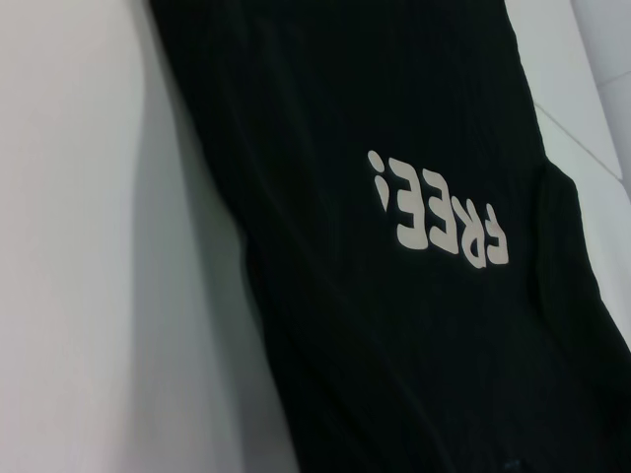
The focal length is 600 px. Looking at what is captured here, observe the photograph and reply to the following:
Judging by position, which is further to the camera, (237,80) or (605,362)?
(605,362)

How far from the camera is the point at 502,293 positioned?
1.362 feet

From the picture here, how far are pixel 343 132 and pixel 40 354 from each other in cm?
19.3

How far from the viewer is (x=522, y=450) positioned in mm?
359

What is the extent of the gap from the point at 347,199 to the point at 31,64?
0.151 meters

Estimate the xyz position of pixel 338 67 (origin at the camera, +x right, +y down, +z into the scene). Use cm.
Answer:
(1.6, -9.5, 32.9)

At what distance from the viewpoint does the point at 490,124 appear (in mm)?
496

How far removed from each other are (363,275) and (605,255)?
0.505m

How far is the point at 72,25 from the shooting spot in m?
0.206

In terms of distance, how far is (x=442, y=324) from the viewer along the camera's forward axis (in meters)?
0.333

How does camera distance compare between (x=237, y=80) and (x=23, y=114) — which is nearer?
(x=23, y=114)

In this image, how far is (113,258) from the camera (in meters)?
0.191

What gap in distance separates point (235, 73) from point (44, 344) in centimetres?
13.2

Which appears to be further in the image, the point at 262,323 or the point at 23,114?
the point at 262,323

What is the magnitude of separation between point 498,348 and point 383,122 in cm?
16.0

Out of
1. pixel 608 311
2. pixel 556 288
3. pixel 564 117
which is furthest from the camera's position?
pixel 564 117

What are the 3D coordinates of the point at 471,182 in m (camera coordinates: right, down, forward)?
(0.116, -0.041, 0.430)

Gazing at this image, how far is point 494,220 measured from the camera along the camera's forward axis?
0.442m

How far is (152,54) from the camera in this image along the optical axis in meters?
0.231

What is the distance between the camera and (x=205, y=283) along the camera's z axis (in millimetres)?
217

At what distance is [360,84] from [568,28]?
0.718m

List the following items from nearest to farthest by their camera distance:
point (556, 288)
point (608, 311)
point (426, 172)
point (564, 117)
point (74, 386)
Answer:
point (74, 386) → point (426, 172) → point (556, 288) → point (608, 311) → point (564, 117)

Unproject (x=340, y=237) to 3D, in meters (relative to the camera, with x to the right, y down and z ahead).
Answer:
(0.015, -0.001, 0.276)
